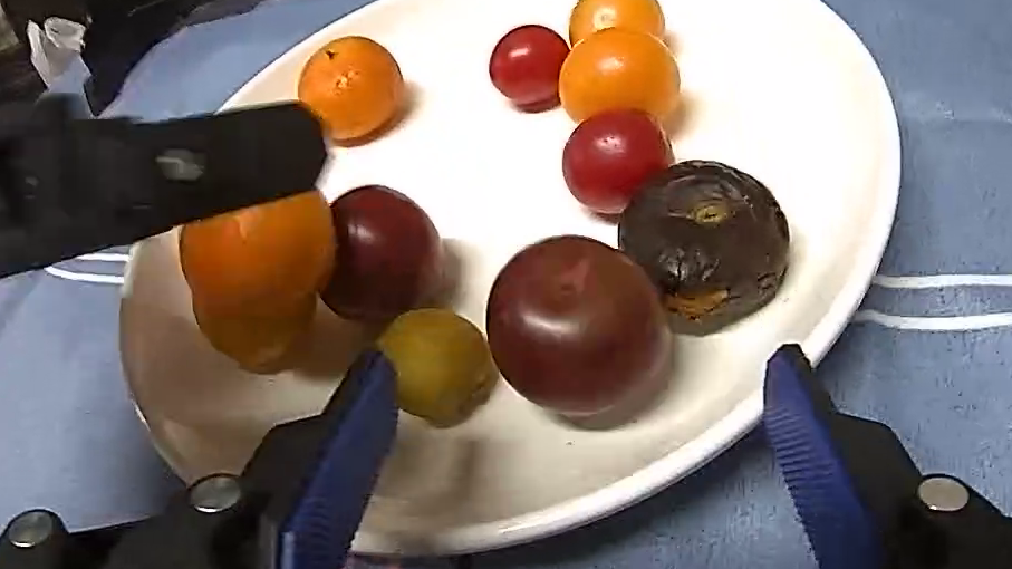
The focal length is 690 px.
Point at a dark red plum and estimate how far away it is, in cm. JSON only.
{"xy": [580, 325], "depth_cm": 13.5}
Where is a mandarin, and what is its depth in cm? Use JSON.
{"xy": [352, 85], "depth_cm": 25.6}
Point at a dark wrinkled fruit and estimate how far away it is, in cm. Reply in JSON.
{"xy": [705, 250], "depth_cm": 16.1}
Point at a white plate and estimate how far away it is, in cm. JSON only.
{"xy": [848, 138], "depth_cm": 18.3}
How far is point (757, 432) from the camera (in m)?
0.15
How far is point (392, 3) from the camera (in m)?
0.30
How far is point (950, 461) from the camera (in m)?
0.13
